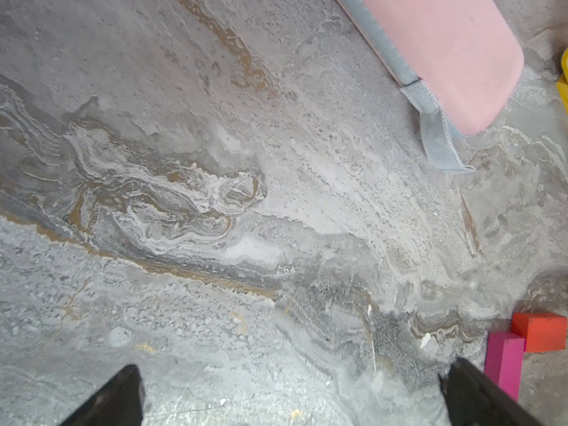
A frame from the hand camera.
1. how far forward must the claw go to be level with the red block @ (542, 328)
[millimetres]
139 millimetres.
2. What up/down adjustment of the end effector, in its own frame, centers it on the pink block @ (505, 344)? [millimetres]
Shift 135 millimetres down.
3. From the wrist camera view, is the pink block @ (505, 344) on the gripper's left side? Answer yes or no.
no
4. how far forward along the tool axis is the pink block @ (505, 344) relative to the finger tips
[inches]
About 4.7 inches, forward only.
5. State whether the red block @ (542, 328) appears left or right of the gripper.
Right, as far as I can tell.
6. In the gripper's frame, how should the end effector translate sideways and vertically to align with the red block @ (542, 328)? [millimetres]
You'd move 222 millimetres right and 139 millimetres down.
